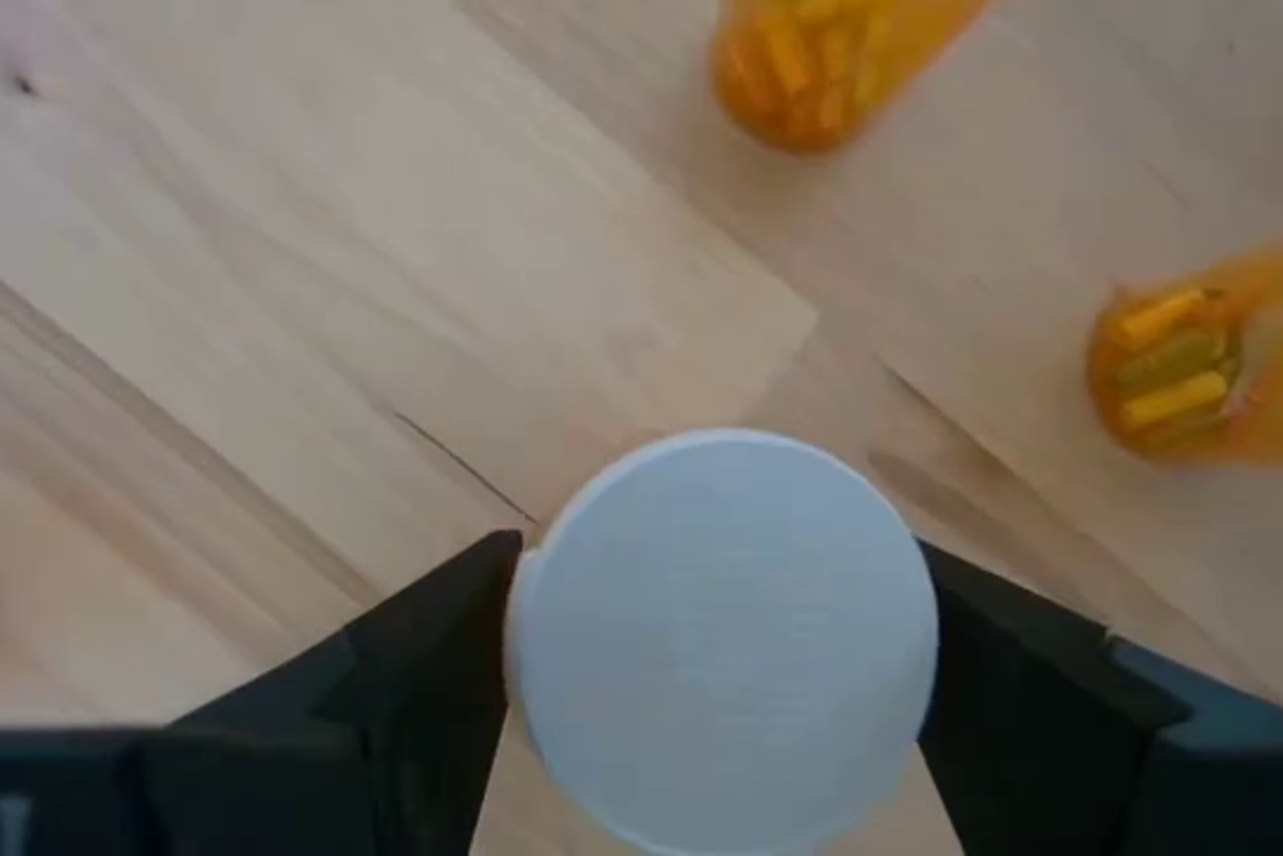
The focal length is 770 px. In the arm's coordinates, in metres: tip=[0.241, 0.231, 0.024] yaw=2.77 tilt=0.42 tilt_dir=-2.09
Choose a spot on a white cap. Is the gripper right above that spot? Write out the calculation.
White cap: pixel (721, 609)
Going straight down, the gripper lands at: (711, 561)
Gap right in the image ≈ -0.004 m
Gap up in the image ≈ -0.001 m
Image right, in the arm's axes = (cos(yaw), sin(yaw)) = (cos(2.77), sin(2.77)) = (-0.932, 0.363)
Image up, in the arm's axes = (-sin(yaw), cos(yaw)) = (-0.363, -0.932)
Move = gap right × image right + gap up × image up = -0.004 × (-0.932, 0.363) + (-0.001) × (-0.363, -0.932) = (0.004, -0.001) m
Target = tip + move = (0.241, 0.231) + (0.004, -0.001) = (0.245, 0.230) m
Length of the move = √(0.004² + (-0.001)²) = 0.004 m
Lined up (within 0.02 m)? 0.004 < 0.02, so yes
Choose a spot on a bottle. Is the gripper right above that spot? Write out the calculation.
Bottle: pixel (816, 58)
Going straight down, the gripper lands at: (711, 561)
Gap right in the image ≈ 0.022 m
Gap up in the image ≈ 0.086 m
Image right, in the arm's axes = (cos(yaw), sin(yaw)) = (cos(2.77), sin(2.77)) = (-0.932, 0.363)
Image up, in the arm's axes = (-sin(yaw), cos(yaw)) = (-0.363, -0.932)
Move = gap right × image right + gap up × image up = 0.022 × (-0.932, 0.363) + 0.086 × (-0.363, -0.932) = (-0.052, -0.072) m
Target = tip + move = (0.241, 0.231) + (-0.052, -0.072) = (0.189, 0.159) m
Length of the move = √((-0.052)² + (-0.072)²) = 0.089 m
Lined up (within 0.02 m)? 0.089 ≥ 0.02, so no
